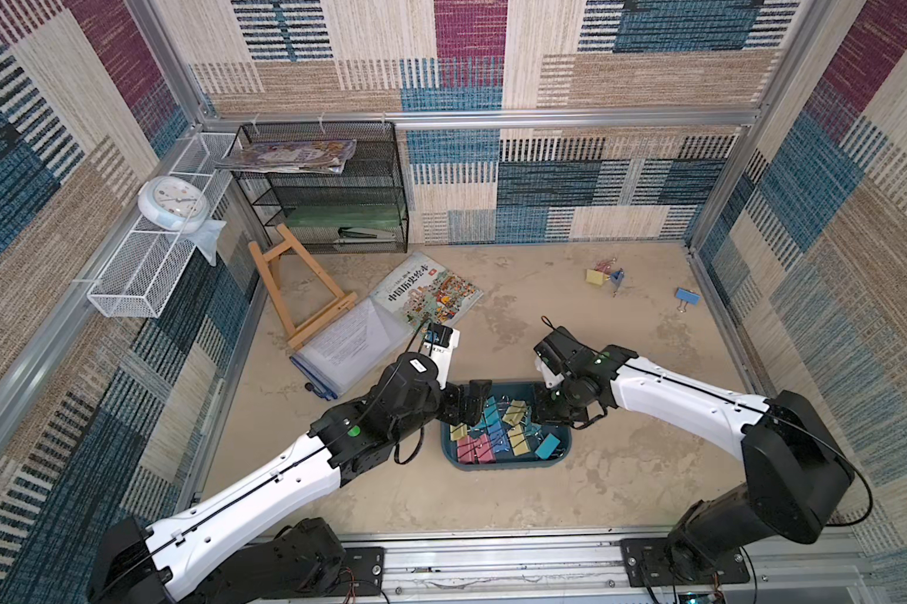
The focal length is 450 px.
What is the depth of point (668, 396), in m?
0.54
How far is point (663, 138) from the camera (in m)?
1.03
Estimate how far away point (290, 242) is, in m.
0.95
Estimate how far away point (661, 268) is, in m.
1.18
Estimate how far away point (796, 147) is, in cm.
88.1
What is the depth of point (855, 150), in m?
0.75
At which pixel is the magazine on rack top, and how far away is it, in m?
(330, 156), 0.885 m
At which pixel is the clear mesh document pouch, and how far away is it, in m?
(338, 361), 1.005 m
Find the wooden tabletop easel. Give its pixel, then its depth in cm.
(297, 339), 99.2 cm
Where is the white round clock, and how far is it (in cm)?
(184, 205), 77.2 cm
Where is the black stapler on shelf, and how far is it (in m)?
(345, 232), 1.124 m
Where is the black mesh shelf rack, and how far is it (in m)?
(359, 208), 1.105 m
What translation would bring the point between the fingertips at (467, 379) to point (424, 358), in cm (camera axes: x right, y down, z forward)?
-5.7, -6.2, -16.8
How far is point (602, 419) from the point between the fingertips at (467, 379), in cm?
22.4
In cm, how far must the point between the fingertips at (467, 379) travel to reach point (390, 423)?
22.9
